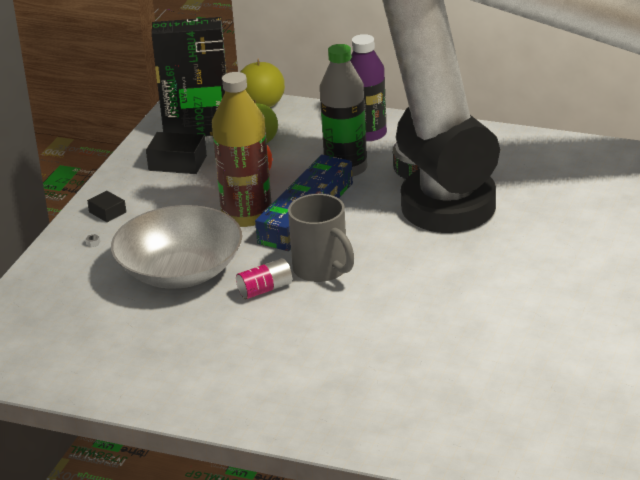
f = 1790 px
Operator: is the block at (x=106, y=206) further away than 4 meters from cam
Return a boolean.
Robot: false
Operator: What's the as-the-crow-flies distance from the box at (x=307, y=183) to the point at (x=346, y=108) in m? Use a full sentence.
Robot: As the crow flies, the box at (x=307, y=183) to the point at (x=346, y=108) is 0.11 meters.
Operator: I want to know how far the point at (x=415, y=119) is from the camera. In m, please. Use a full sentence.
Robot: Along the camera's viewing axis, the point at (x=415, y=119) is 2.22 meters out.
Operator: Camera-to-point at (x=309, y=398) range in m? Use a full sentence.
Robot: From the look of it, the point at (x=309, y=398) is 2.01 meters from the camera.
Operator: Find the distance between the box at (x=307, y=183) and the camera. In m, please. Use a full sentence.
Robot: The box at (x=307, y=183) has a depth from the camera of 2.32 meters.
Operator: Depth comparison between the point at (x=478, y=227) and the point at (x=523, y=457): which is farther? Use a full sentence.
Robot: Checking the point at (x=478, y=227) against the point at (x=523, y=457), the farther from the camera turns out to be the point at (x=478, y=227).
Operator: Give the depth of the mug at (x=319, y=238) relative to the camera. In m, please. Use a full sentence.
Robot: From the look of it, the mug at (x=319, y=238) is 2.16 meters from the camera.
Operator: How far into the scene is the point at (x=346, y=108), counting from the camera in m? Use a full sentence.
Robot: Relative to the camera, the point at (x=346, y=108) sits at a depth of 2.34 meters.
